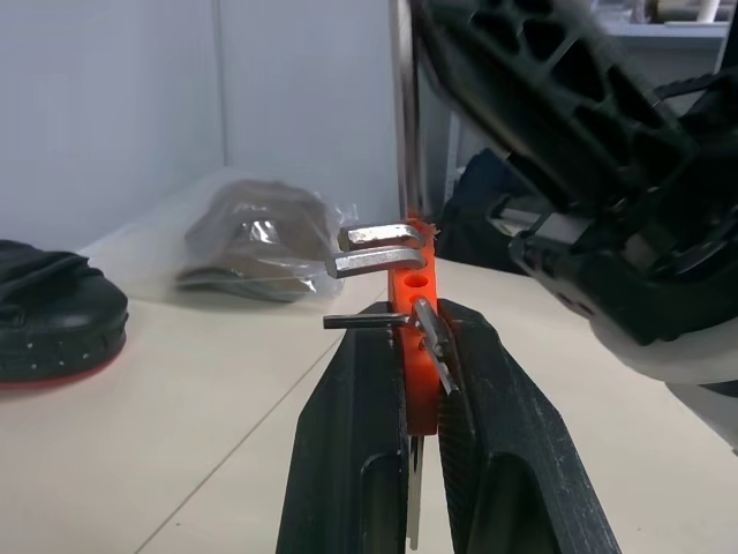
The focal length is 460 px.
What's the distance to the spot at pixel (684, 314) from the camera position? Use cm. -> 9.2 centimeters
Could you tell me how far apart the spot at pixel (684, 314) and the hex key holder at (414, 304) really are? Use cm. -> 5.7 centimeters
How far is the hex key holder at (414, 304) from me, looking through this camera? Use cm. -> 8.2 centimeters
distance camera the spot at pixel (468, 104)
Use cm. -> 8.1 centimeters
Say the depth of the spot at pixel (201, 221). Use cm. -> 51.4 centimeters
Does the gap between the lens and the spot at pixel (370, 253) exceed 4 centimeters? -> yes
